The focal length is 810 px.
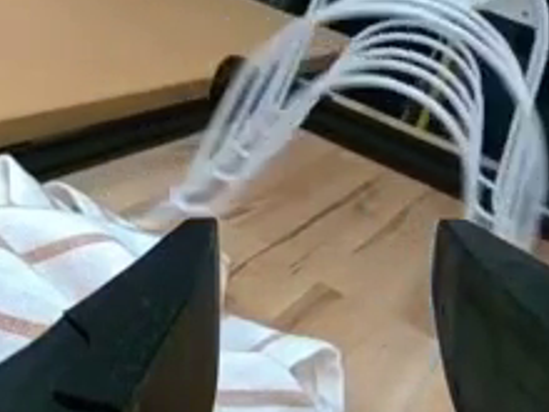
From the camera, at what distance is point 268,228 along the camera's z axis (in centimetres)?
61.2

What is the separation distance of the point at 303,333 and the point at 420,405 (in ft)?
0.258

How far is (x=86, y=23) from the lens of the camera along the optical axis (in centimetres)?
100.8

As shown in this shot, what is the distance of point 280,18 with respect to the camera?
1.466 metres

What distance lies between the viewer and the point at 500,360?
8.6 centimetres

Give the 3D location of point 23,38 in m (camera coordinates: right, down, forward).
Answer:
(-0.278, -0.185, 0.868)

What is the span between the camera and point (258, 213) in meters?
0.630

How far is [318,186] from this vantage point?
0.727 metres

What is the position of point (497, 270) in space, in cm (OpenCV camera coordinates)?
(2.4, 0.7, 8.8)

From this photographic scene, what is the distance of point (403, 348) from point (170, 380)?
1.477ft

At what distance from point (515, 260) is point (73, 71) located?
0.781 meters

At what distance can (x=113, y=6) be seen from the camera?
3.747 ft

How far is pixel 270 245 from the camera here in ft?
1.920

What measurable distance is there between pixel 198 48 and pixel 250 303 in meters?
0.639

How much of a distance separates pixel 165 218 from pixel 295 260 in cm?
9.6

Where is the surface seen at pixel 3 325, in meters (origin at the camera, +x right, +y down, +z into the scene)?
(-0.082, 0.036, 0.246)

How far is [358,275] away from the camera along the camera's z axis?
587mm
